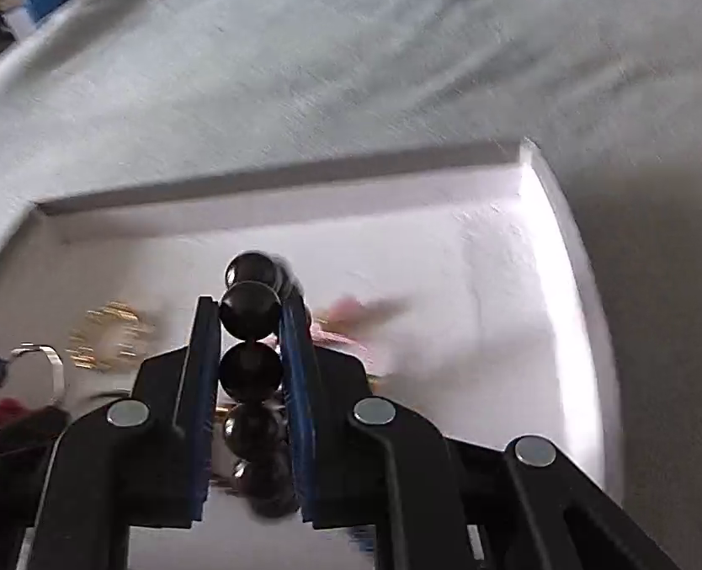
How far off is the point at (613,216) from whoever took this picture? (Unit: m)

About 0.237 m.

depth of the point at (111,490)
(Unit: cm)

About 6.0 cm.

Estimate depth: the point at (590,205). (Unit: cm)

About 24.6 cm.

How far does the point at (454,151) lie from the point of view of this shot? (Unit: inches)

About 9.2 in.

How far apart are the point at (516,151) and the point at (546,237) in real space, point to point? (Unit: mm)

About 46 mm.

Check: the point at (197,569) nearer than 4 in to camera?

No.

